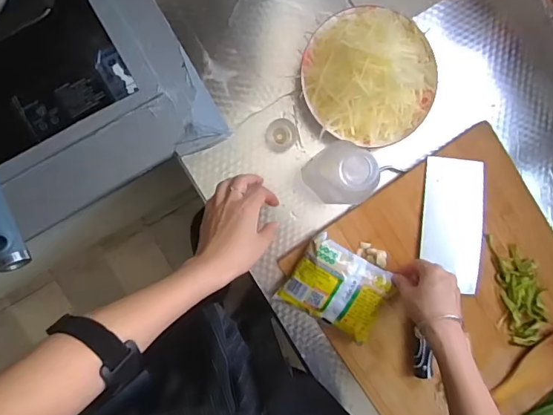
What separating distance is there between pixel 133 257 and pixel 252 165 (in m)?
0.870

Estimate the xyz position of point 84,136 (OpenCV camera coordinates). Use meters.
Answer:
(-0.254, -0.094, 0.619)

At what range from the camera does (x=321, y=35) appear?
616 millimetres

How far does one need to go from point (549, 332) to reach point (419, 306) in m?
0.259

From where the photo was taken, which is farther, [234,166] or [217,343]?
[234,166]

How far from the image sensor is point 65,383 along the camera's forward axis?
1.066ft

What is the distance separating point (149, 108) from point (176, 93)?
1.61 inches

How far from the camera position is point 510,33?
0.665 m

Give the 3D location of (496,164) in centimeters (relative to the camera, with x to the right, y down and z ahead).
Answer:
(31.2, -6.1, 64.4)

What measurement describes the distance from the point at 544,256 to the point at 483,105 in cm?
23.4

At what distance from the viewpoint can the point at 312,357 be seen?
25.44 inches

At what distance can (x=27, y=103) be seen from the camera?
60.5 cm

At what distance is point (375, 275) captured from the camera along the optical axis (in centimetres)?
60.7

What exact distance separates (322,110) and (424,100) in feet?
0.457

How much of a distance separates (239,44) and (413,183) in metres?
0.305

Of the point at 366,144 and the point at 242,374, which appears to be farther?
the point at 366,144

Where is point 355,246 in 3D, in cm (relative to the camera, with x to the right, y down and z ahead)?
(11.1, 5.4, 63.7)

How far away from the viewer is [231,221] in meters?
0.486

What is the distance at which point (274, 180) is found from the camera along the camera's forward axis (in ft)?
2.117

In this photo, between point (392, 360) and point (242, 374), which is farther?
point (392, 360)

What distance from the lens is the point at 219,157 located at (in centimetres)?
63.5
